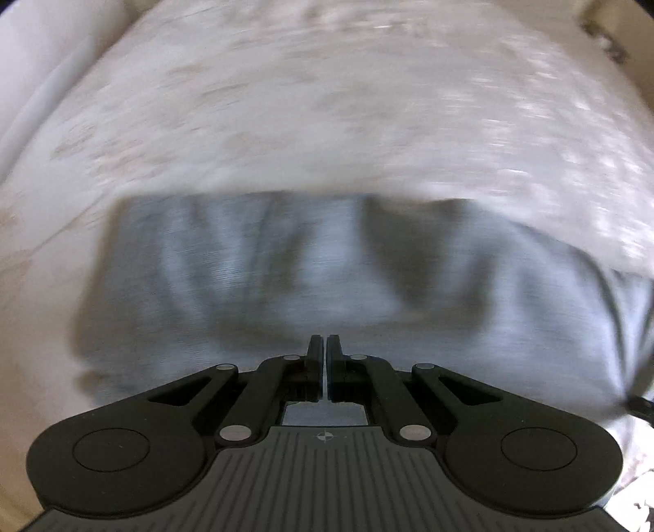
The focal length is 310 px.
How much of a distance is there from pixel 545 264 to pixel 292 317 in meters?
0.23

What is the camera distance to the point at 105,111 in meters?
0.22

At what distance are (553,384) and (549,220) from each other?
0.17 metres

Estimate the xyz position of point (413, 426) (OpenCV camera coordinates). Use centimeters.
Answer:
(1.9, 3.4, 6.1)

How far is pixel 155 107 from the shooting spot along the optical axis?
0.23 meters

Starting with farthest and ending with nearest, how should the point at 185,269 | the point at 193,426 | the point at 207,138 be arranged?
the point at 207,138 → the point at 185,269 → the point at 193,426

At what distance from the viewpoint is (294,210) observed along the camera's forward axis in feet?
0.72

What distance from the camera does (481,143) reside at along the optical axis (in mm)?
276

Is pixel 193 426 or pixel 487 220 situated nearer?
pixel 193 426

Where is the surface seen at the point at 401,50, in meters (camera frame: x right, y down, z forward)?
(0.102, -0.316, 0.330)

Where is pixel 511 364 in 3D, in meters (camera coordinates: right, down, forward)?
(0.145, 0.069, 0.203)

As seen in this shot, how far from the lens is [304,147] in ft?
0.79

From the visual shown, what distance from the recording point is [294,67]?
0.28m

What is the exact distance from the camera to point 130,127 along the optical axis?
220mm

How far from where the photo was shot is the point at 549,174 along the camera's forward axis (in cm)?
28.0

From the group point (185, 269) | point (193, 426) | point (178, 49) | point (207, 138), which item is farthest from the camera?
point (178, 49)

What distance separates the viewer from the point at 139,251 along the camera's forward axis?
188mm

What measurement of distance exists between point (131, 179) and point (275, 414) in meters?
0.23

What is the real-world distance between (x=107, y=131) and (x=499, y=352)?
15.87 inches

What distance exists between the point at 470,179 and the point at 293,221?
0.565 ft

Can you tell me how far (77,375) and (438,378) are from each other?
0.698 ft

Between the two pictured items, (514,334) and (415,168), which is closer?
(514,334)

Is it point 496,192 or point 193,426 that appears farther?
point 496,192
